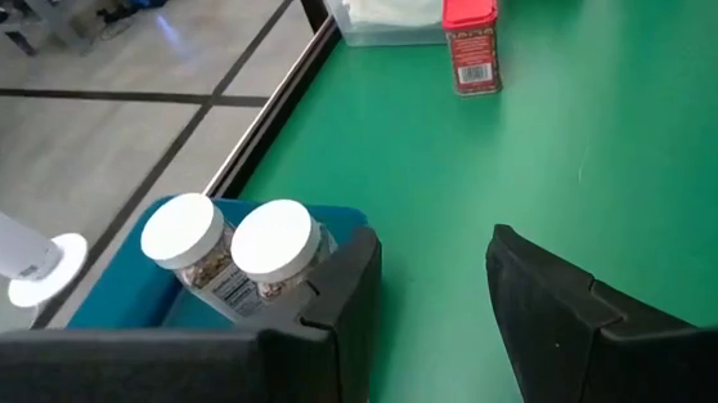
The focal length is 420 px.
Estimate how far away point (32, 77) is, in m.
2.785
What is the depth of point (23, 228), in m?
1.484
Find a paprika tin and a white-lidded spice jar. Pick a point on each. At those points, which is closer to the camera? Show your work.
Paprika tin: pixel (471, 3), depth ≈ 37.4 cm
White-lidded spice jar: pixel (188, 231), depth ≈ 24.1 cm
Comparison: 24.1 < 37.4
Closer to the camera: white-lidded spice jar
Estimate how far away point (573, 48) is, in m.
0.430
